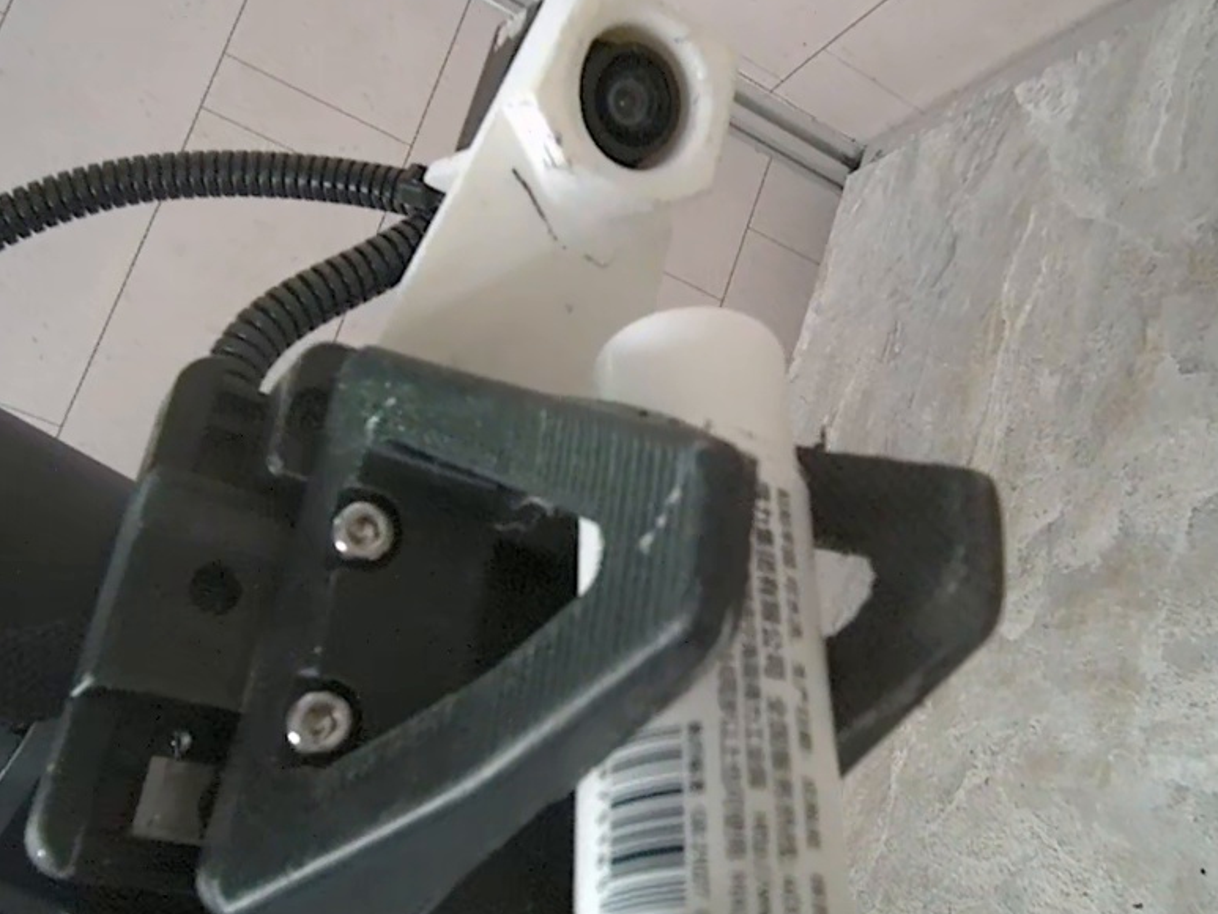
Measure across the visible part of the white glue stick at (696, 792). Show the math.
True size ≈ 2.2 cm
Edge pixels: (580, 792), (839, 792)
Apparent size = 839 − 580 = 259 px
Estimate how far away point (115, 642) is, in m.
0.131
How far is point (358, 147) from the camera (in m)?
0.734
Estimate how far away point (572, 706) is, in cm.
8.9
